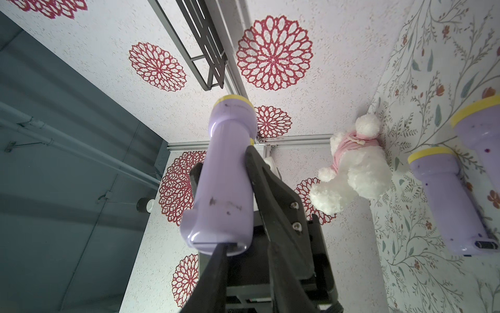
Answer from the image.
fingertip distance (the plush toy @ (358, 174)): 33 centimetres.
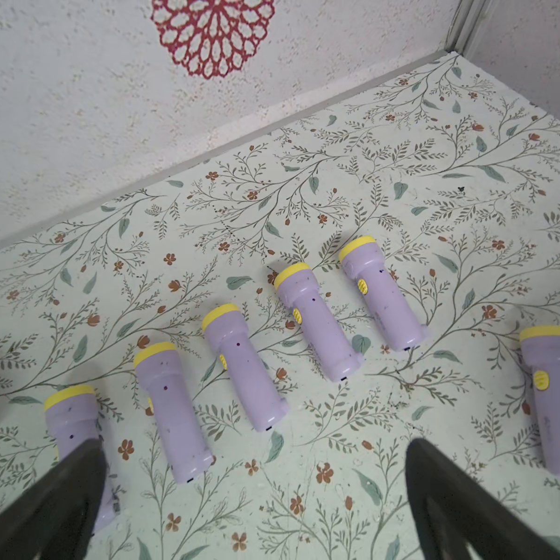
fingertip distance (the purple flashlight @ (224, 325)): 23 centimetres.
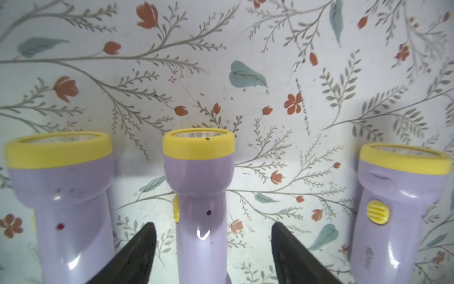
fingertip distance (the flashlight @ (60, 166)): 9 centimetres.
